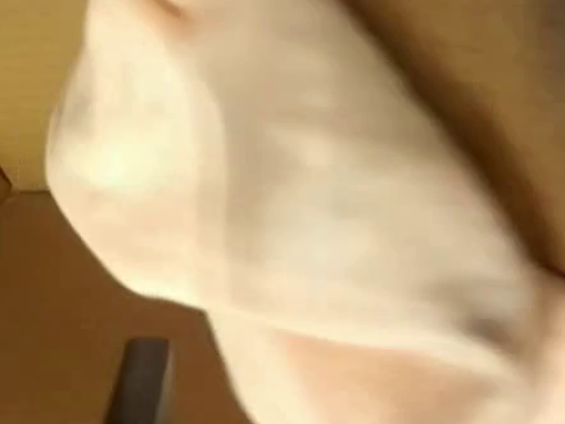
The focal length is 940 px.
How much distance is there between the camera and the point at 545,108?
6.24 inches

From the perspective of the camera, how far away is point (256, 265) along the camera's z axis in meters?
0.171

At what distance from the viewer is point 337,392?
0.178 meters

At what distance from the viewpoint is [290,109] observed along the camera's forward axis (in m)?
0.166

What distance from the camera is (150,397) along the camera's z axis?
132 mm

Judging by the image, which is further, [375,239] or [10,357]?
[10,357]

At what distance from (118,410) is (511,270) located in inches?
3.06

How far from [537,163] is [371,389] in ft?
0.168

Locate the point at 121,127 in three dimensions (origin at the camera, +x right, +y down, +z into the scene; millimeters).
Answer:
(-31, -16, 178)

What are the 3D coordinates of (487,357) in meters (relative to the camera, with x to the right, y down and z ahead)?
(0.037, 0.026, 0.170)

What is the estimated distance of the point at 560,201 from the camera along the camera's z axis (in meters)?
0.167

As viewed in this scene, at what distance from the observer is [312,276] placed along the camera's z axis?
169 mm

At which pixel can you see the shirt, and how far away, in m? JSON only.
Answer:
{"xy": [298, 145], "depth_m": 0.166}

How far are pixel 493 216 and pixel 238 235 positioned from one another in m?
0.046

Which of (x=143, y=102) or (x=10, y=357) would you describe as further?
(x=10, y=357)

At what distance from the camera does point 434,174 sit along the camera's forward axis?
16.6 centimetres

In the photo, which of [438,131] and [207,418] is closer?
[438,131]

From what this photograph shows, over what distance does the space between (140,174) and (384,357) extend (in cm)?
5.7
